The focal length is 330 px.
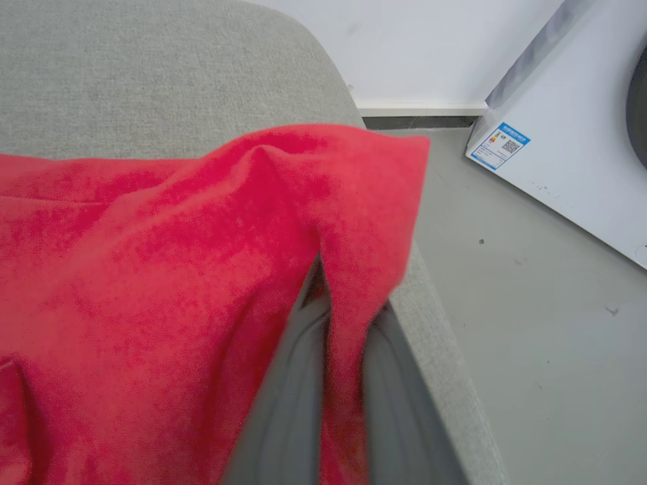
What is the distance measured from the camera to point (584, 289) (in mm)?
721

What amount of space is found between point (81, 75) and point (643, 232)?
1.090m

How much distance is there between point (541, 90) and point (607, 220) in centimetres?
40.5

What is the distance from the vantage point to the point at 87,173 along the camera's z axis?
0.147 meters

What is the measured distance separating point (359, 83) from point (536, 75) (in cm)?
34.6

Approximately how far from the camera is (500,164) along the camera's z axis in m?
0.785

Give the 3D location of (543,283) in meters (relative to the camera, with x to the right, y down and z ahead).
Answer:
(0.506, 0.095, 0.726)

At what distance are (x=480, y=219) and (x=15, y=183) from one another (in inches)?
32.32

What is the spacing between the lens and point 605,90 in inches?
22.44

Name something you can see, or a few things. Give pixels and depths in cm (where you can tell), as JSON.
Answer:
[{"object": "grey floor", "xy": [580, 370]}, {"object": "garment", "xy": [108, 269]}, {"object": "white washing machine", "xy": [615, 169], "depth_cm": 66.9}]

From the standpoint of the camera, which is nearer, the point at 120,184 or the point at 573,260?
the point at 120,184

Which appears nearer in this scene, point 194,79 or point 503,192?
point 194,79

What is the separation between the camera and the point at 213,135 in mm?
197

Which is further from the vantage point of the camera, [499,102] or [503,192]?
[503,192]

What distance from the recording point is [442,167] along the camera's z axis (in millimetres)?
816

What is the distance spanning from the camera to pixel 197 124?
0.647ft

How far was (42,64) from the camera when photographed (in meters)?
0.187

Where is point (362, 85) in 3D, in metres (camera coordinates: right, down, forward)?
(0.075, -0.299, 0.616)
